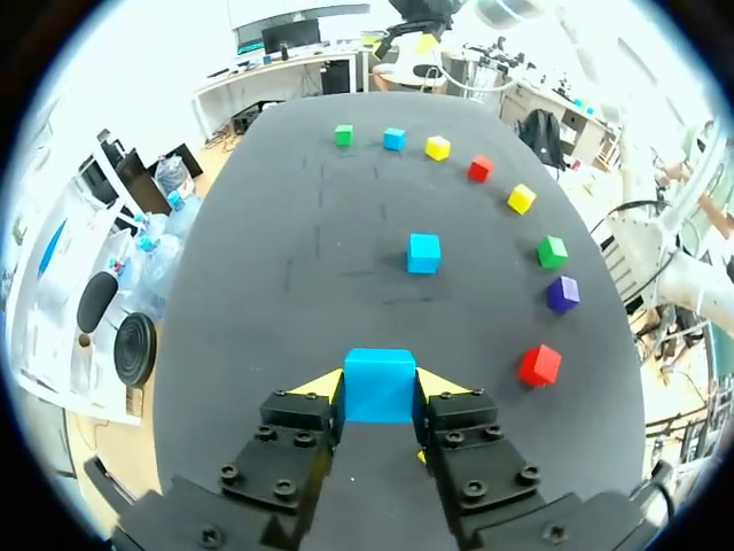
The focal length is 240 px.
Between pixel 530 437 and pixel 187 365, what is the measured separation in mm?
372

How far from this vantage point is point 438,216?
30.2 centimetres

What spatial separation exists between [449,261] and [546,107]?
205.7 centimetres

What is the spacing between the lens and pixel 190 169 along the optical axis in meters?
1.393

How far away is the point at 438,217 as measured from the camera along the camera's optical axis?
301mm

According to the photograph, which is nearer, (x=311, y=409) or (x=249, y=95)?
(x=311, y=409)

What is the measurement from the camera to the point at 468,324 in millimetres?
231

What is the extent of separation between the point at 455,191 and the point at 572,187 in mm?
2229

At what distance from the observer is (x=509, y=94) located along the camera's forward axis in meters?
1.368

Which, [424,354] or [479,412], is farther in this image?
[424,354]

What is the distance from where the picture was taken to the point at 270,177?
13.58 inches

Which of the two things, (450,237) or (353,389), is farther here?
(450,237)

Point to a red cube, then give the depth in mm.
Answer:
[539, 365], 178 mm

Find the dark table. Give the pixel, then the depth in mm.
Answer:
[276, 288], 246 mm

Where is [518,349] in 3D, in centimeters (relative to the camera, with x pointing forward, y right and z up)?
(21.6, 14.7, -7.2)

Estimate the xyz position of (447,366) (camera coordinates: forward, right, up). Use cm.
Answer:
(20.9, 6.5, -8.0)

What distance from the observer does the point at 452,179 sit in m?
0.344

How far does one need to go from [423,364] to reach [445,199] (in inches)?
8.95

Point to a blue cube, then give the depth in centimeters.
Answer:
(379, 377), 9.7 centimeters

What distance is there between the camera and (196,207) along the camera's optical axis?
0.867 metres

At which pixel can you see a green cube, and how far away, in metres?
(342, 137), 0.373 metres
